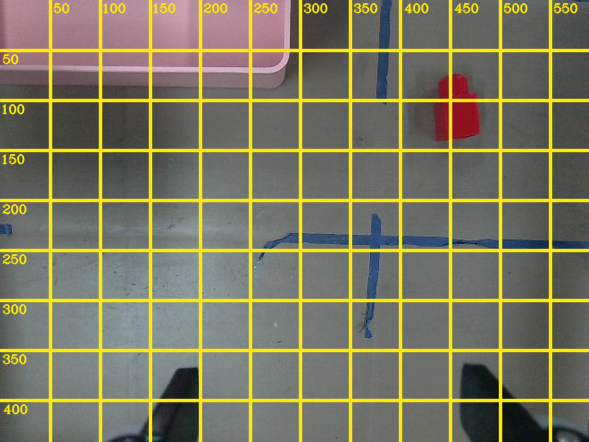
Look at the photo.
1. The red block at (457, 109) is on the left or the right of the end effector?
Right
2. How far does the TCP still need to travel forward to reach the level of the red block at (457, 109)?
About 23.8 cm
